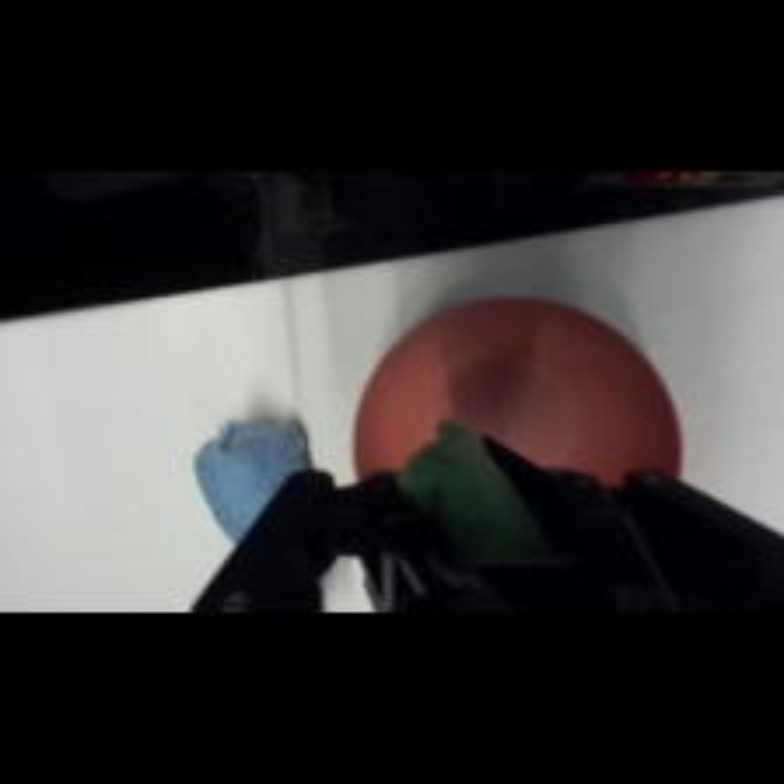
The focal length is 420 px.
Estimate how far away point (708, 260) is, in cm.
24.8
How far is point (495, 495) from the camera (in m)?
0.123
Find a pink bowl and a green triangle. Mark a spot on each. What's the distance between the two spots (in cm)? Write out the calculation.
Pink bowl: pixel (526, 386), depth ≈ 27.6 cm
Green triangle: pixel (467, 495), depth ≈ 12.3 cm
Offset in the image plane ≈ 7.4 cm
Depth offset = 27.6 - 12.3 = 15.3 cm
Straight-line distance = sqrt(offset in the image plane^2 + depth offset^2) = sqrt(7.4^2 + 15.3^2) = 17.0 cm
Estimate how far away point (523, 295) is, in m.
0.270
